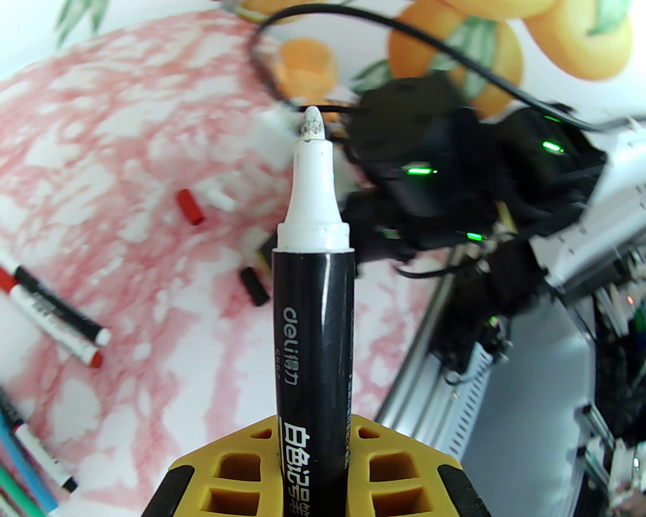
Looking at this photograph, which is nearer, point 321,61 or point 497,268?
point 497,268

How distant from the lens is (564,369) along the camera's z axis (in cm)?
53.0

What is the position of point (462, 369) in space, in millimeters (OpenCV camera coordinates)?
(188, 138, 384)

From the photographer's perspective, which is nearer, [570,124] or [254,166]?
[570,124]

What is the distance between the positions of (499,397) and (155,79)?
2.228 feet

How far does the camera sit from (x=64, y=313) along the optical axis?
0.216m

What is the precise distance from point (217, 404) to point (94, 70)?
483mm

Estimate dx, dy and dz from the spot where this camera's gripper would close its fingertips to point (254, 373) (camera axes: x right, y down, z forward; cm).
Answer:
(-4.7, 5.4, 19.3)

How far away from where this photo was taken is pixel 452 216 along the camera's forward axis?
0.201 m

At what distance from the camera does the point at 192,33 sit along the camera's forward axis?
50.0 centimetres

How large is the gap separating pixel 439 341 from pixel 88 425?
1.273 ft

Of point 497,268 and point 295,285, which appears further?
point 497,268

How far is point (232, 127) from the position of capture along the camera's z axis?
417 mm

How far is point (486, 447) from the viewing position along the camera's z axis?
13.89 inches

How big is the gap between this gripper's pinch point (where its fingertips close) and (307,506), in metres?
0.037

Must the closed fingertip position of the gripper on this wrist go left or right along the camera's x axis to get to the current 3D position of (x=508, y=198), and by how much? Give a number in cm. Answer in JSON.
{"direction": "right", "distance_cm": 11.7}

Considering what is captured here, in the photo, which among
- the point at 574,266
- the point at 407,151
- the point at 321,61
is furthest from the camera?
the point at 321,61

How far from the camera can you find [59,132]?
0.294 metres

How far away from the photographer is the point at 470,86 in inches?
20.54

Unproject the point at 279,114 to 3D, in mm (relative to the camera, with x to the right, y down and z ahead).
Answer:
(-26, -112, 245)

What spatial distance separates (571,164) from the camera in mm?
148

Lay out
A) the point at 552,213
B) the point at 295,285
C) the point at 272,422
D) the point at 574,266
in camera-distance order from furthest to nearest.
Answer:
the point at 574,266
the point at 552,213
the point at 272,422
the point at 295,285

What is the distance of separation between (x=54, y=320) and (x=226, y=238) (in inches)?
7.50

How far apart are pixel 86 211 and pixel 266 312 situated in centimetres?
20.9

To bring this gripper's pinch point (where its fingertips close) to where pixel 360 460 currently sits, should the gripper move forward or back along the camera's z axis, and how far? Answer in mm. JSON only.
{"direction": "back", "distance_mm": 26}

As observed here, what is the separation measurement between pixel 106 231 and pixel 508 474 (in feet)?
1.924

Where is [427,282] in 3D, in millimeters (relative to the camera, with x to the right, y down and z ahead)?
(153, 30, 440)
